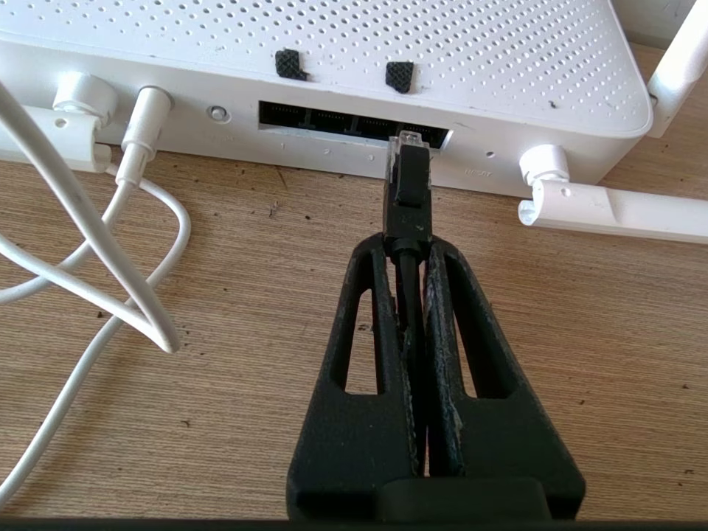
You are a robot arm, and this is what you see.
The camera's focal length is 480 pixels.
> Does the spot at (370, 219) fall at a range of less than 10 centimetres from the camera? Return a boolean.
false
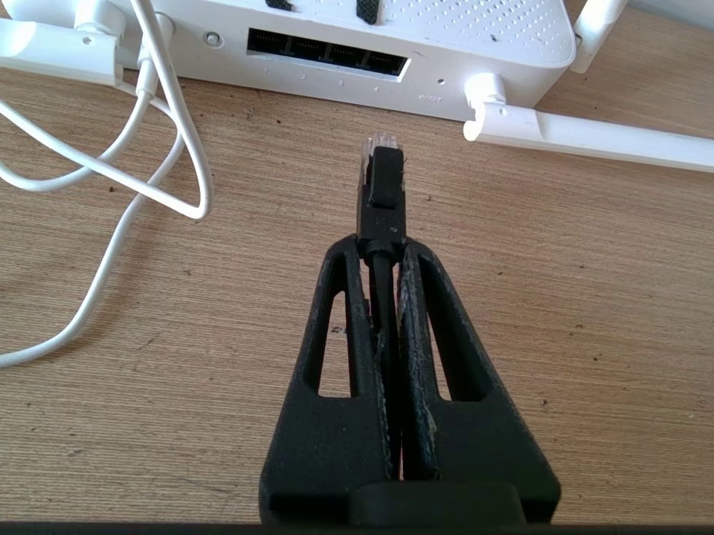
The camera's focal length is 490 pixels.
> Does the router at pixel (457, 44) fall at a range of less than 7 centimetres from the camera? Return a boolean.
false
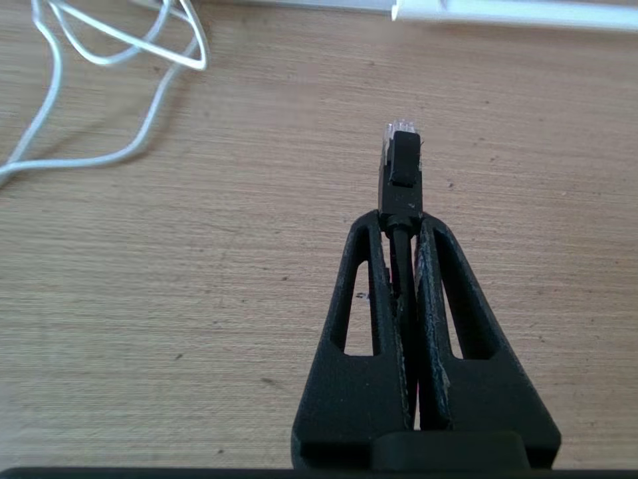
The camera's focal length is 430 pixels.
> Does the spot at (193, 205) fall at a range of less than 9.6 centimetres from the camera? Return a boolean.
false
